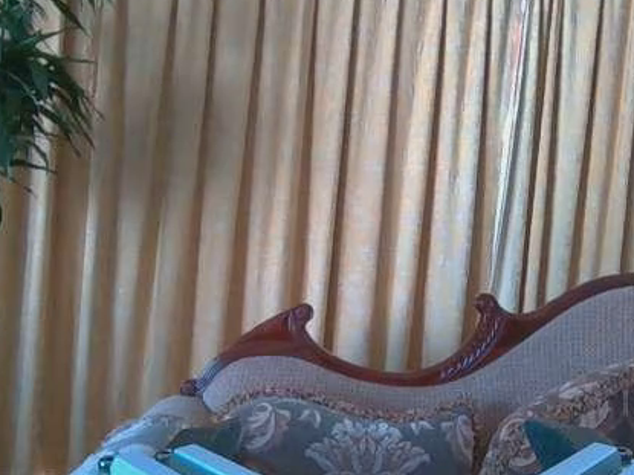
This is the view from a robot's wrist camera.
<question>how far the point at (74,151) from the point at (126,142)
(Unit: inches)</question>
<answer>7.8 in</answer>
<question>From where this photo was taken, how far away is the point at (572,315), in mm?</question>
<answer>1792 mm</answer>
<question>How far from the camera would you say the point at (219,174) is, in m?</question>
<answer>2.381 m</answer>
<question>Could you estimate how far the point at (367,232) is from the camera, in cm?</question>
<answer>234.3 cm</answer>
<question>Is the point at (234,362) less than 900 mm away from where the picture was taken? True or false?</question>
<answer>false</answer>
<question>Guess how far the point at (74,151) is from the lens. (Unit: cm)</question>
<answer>237.6 cm</answer>
